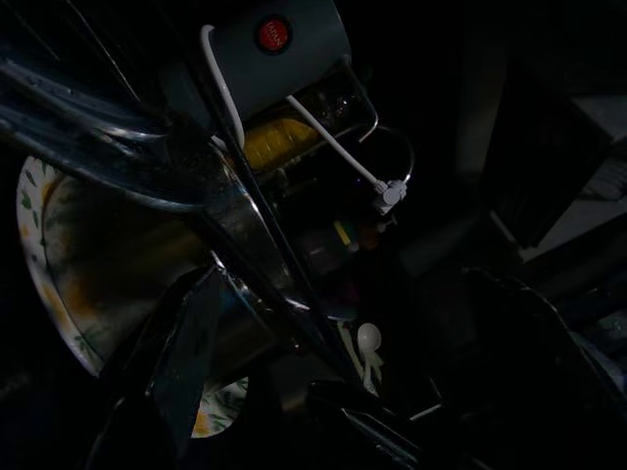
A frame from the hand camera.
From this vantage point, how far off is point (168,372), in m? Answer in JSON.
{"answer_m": 0.072}
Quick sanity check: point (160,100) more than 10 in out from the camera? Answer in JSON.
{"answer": true}
